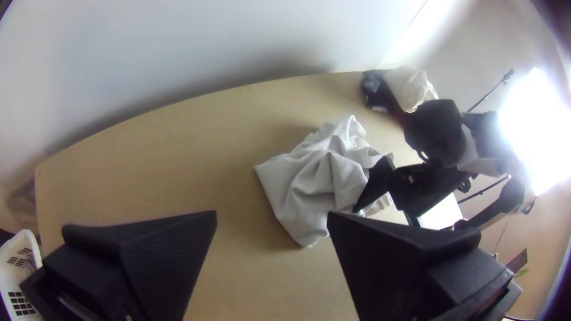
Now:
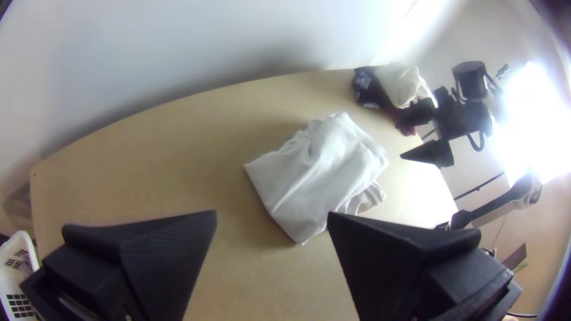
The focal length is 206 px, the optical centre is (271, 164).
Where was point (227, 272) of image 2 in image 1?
[234, 273]
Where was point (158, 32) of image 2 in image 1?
[167, 33]
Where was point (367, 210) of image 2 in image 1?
[374, 214]
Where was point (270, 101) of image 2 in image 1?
[279, 103]
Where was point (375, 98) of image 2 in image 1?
[383, 102]
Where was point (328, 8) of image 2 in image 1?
[337, 10]
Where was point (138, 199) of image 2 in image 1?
[147, 199]
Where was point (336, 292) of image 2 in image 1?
[341, 294]
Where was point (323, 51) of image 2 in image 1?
[332, 53]
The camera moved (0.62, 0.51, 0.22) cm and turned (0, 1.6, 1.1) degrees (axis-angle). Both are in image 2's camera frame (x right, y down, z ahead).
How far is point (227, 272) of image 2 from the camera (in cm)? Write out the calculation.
Match in image 1: (234, 273)
Lens distortion: too large to triangulate
Depth by eye: about 30.5 cm
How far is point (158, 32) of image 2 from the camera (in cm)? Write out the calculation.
Match in image 1: (167, 33)
Lens distortion: too large to triangulate
Depth by eye: about 34.4 cm
